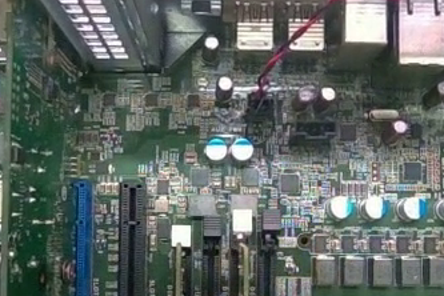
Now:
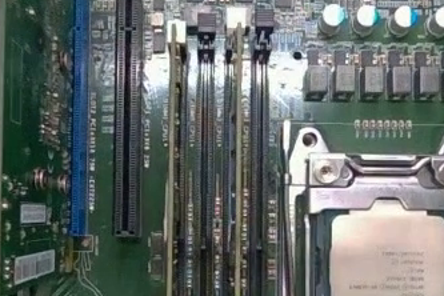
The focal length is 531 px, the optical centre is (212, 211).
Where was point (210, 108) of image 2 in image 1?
out of view
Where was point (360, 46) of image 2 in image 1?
[368, 230]
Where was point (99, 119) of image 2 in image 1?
out of view
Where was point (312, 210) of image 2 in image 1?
out of view
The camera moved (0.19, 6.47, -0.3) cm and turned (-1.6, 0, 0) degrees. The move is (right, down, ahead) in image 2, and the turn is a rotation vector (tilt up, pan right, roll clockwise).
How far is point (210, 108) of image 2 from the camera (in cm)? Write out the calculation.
Match in image 1: out of view, so can't triangulate
Estimated depth: about 19.7 cm
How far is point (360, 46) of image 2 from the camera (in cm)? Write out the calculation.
Match in image 1: (368, 230)
Lens distortion: small
Without the rotation = (368, 230) rotated by (1.6, 0, 0) degrees = (368, 215)
Parallax in y = 215 - 46 = 169 px
Pixels from centre = 215 - 211 = 4 px
Depth = (focal length * move down - pixels from centre * move ahead) / parallax = (531 * 6.47 - 4 * (-0.3)) / 169 = (3435.57 - (-1.2)) / 169 = 3436.77 / 169 = 20.3 cm
